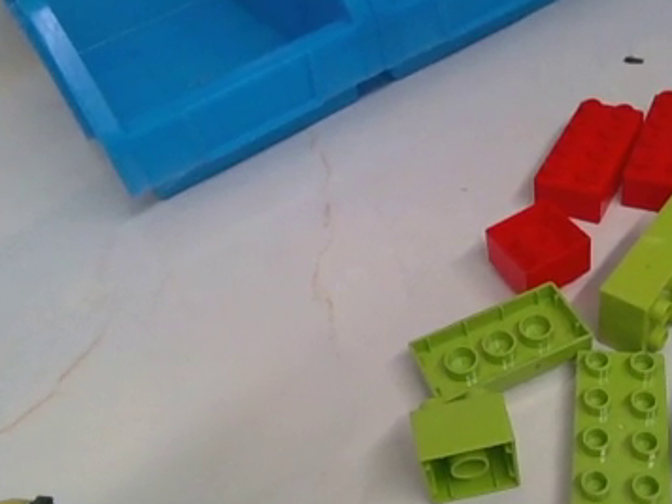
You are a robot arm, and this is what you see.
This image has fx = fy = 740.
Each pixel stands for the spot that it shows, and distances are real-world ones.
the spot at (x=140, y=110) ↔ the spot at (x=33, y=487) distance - 25.2 cm
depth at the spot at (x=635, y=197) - 32.0 cm
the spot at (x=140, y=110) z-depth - 47.6 cm
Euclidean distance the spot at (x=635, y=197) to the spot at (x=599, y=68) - 11.7 cm
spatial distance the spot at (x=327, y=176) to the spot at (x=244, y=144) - 4.6 cm
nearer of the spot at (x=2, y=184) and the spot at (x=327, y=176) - the spot at (x=327, y=176)
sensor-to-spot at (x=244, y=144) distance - 39.3 cm
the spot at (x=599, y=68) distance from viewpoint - 40.6 cm
